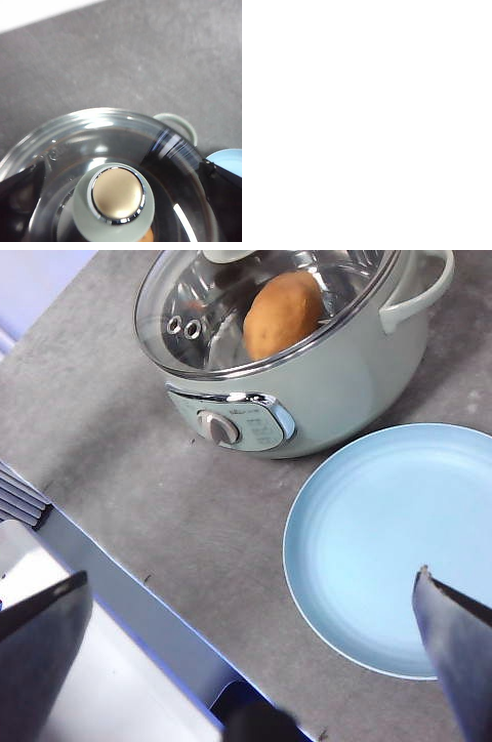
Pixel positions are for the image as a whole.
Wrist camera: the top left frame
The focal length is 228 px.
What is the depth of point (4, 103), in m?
0.439
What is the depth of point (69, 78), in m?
0.493
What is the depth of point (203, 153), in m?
0.430
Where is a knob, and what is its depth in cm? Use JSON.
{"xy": [115, 193], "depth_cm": 17.9}
